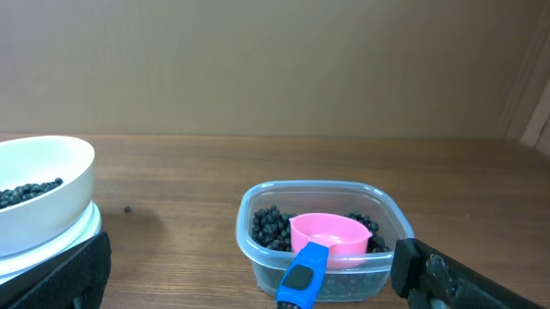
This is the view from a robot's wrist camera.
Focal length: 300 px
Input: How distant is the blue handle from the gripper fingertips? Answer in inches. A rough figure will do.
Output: 4 inches
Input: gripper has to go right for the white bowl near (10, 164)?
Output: Nope
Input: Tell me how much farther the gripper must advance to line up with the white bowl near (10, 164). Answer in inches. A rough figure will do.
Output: 10 inches
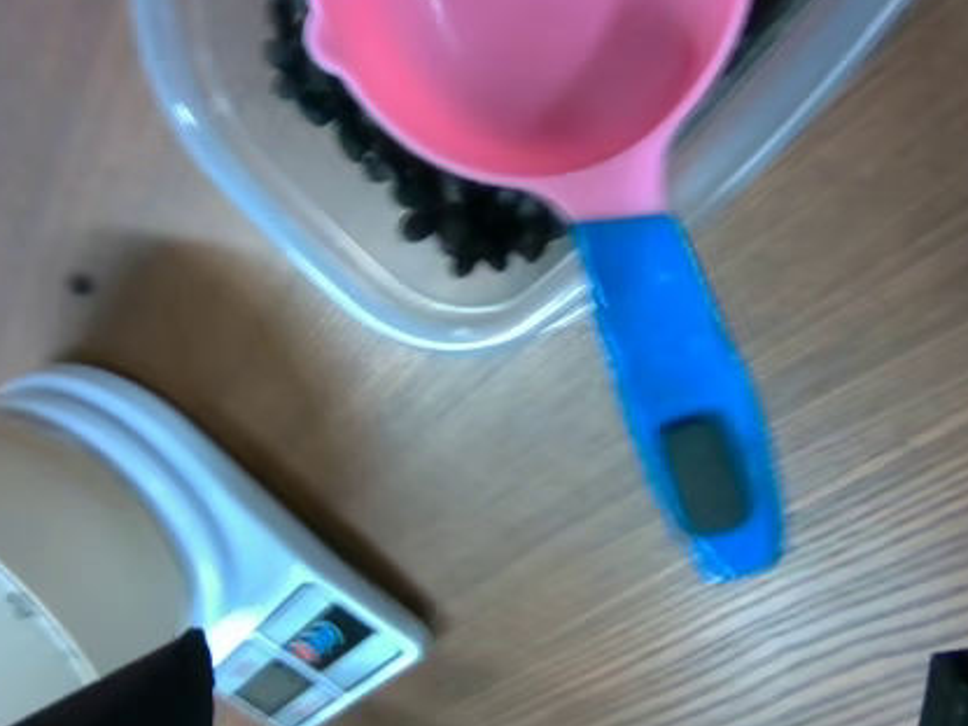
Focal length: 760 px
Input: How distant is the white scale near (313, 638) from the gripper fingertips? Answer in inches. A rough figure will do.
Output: 12 inches
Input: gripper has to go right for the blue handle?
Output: Yep
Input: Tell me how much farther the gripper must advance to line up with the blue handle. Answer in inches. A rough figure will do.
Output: 2 inches
